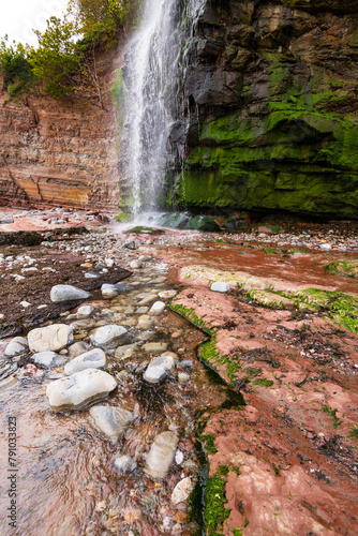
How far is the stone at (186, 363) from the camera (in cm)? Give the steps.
Edges: (177, 363), (193, 364)
Real size ≈ 11.8 cm
Size in pixels = √((193 - 177)² + (364 - 363)²) = 16 px
Focal length ≈ 240 px
Distance = focal length × real size / size in pixels = 240 × 11.8 / 16 = 177.0 cm
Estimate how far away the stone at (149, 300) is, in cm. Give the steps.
Edges: (139, 305), (155, 294)
Real size ≈ 24.2 cm
Size in pixels = √((155 - 139)² + (305 - 294)²) = 19 px
Distance = focal length × real size / size in pixels = 240 × 24.2 / 19 = 305.7 cm
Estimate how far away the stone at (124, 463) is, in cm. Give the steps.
Edges: (112, 463), (137, 463)
Real size ≈ 11.9 cm
Size in pixels = 137 - 112 = 25 px
Distance = focal length × real size / size in pixels = 240 × 11.9 / 25 = 114.2 cm
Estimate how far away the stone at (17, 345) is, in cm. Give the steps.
Edges: (5, 348), (28, 348)
Real size ≈ 19.1 cm
Size in pixels = 28 - 5 = 23 px
Distance = focal length × real size / size in pixels = 240 × 19.1 / 23 = 199.3 cm
